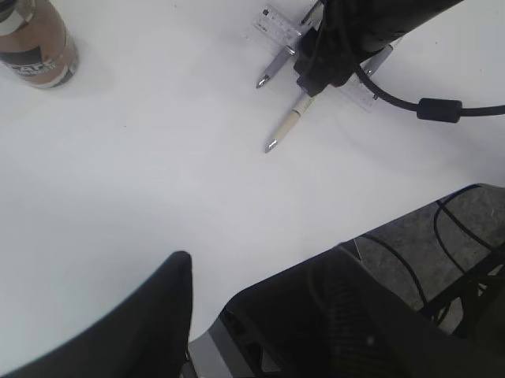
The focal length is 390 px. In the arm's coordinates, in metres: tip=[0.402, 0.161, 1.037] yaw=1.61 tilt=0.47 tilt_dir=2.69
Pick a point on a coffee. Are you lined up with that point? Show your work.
Coffee: pixel (37, 46)
Spot straight below the gripper: (192, 218)
Gap right in the picture ~ -0.120 m
Gap up in the picture ~ 0.131 m
Picture right, in the arm's axes = (cos(yaw), sin(yaw)) = (cos(1.61), sin(1.61)) = (-0.039, 0.999)
Picture up, in the arm's axes = (-sin(yaw), cos(yaw)) = (-0.999, -0.039)
Move = gap right * picture right + gap up * picture up = -0.120 * (-0.039, 0.999) + 0.131 * (-0.999, -0.039) = (-0.126, -0.125) m
New position = tip + move = (0.402, 0.161) + (-0.126, -0.125) = (0.276, 0.036) m
Distance to move = sqrt((-0.126)**2 + (-0.125)**2) = 0.177 m
Lined up (within 0.02 m)? 0.177 >= 0.02, so no
